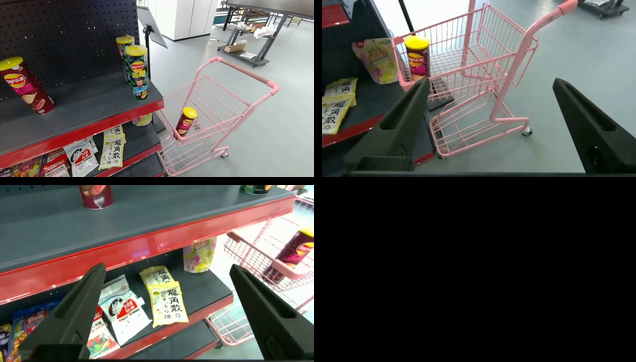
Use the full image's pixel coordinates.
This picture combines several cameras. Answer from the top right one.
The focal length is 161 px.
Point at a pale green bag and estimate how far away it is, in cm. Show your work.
Position in the image: (377, 58)
Opposite edges: (370, 38), (380, 84)
Span in the image = √((380 − 370)² + (84 − 38)²) = 47 px
Actual span ≈ 20.1 cm
Depth = focal length × actual span / span in the image = 161 × 20.1 / 47 = 68.9 cm
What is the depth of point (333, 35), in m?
0.643
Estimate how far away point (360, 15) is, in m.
0.636
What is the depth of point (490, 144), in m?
1.111
